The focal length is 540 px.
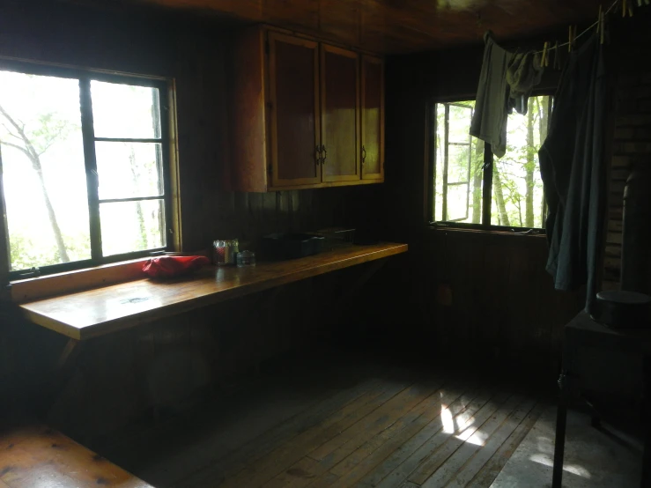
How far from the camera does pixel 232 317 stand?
339 cm

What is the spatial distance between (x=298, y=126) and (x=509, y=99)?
47.8 inches

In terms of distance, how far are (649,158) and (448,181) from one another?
1.40 meters

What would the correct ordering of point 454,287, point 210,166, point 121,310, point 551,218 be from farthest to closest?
point 454,287 > point 210,166 > point 551,218 > point 121,310

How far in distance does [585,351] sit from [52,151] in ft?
8.23

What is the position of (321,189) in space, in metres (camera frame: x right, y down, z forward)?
(-0.03, -0.40, 4.04)

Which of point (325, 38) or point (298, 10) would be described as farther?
point (325, 38)

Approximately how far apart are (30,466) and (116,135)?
1.62m

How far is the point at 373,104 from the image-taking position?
12.8ft

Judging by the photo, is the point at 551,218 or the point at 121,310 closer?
the point at 121,310

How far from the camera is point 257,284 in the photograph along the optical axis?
108 inches

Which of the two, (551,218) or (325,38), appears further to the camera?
(325,38)

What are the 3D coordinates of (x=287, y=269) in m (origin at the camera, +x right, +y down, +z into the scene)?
(-0.21, 0.14, 3.04)

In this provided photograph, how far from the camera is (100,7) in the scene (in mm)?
2543

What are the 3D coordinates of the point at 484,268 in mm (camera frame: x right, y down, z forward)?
(1120, 170, 3805)

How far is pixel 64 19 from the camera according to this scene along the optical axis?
2480 mm

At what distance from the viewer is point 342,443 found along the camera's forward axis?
277 centimetres

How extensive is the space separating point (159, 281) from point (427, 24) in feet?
6.75

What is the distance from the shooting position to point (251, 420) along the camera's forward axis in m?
2.99

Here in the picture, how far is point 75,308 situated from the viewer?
2291 mm

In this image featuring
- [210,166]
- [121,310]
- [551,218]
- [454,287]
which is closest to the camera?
[121,310]

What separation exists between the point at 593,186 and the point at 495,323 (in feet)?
5.45

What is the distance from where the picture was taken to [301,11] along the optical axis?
2.79 meters
